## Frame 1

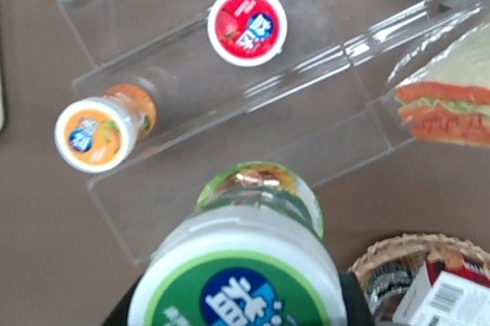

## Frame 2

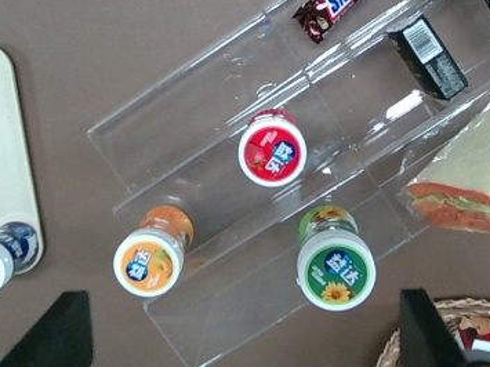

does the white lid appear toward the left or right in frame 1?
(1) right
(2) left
2
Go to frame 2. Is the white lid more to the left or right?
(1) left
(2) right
2
